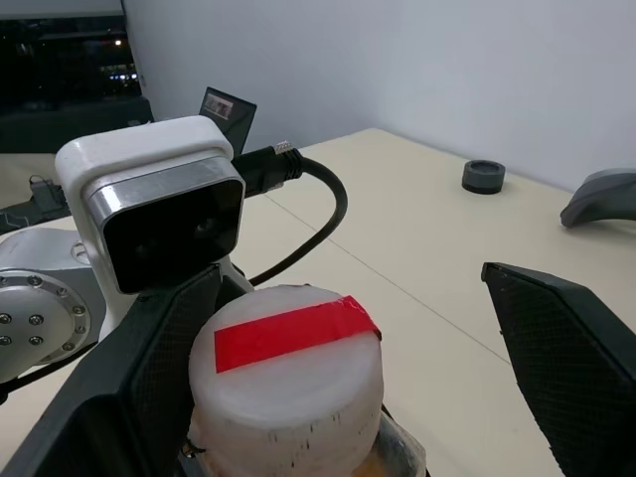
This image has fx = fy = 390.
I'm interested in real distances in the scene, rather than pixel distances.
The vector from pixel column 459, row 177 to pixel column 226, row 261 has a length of 0.596 meters.
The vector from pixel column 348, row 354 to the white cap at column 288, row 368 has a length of 0.013 meters.
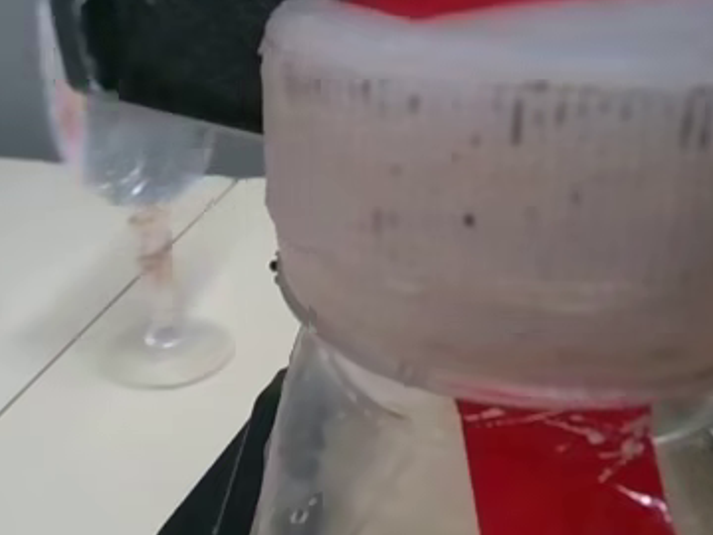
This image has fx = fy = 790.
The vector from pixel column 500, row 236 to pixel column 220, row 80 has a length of 0.029 meters.
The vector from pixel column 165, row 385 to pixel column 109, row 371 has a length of 0.034 meters.
